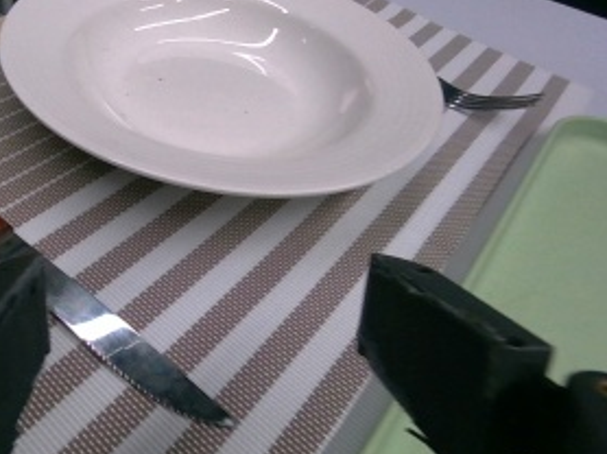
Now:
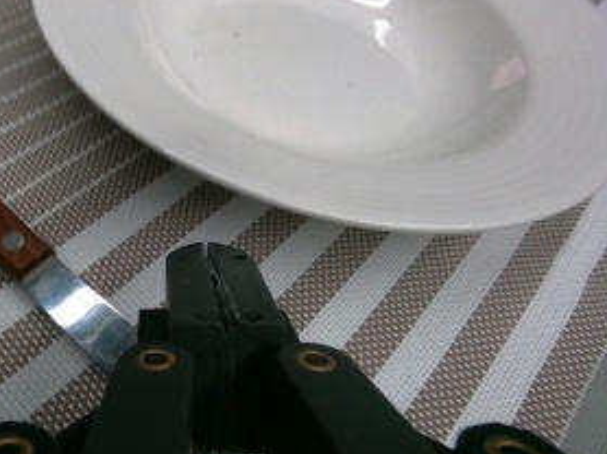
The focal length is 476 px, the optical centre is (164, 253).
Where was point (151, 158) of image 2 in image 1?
[93, 165]
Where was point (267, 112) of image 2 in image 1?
[180, 133]
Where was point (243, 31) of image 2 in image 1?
[166, 77]
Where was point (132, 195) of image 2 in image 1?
[74, 192]
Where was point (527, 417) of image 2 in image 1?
hidden
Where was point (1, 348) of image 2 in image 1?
out of view
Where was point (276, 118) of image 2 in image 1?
[187, 137]
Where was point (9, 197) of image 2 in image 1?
out of view
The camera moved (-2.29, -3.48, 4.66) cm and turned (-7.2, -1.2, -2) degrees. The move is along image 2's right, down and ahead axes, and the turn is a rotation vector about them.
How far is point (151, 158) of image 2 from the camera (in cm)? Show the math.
Same point in image 1: (93, 165)
Lens distortion: small
With the camera's turn undone = (93, 165) rotated by (7.2, 1.2, 2) degrees = (105, 99)
Parallax in y = 99 − 158 = -59 px
Pixels from centre = 99 − 253 = -154 px
Depth = (focal length × move down − pixels from centre × move ahead) ÷ parallax = (476 × (-3.48) − (-154) × 4.66) ÷ (-59) = (-1656.48 − (-717.64)) ÷ (-59) = -938.84 ÷ (-59) = 15.9 cm
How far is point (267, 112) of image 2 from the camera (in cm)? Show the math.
Same point in image 1: (180, 133)
Lens distortion: small
With the camera's turn undone = (180, 133) rotated by (7.2, 1.2, 2) degrees = (196, 68)
Parallax in x = 196 − 267 = -71 px
Pixels from centre = 196 − 164 = 32 px
Depth = (focal length × move right − pixels from centre × move ahead) ÷ parallax = (476 × (-2.29) − 32 × 4.66) ÷ (-71) = (-1090.04 − 149.12) ÷ (-71) = -1239.16 ÷ (-71) = 17.5 cm
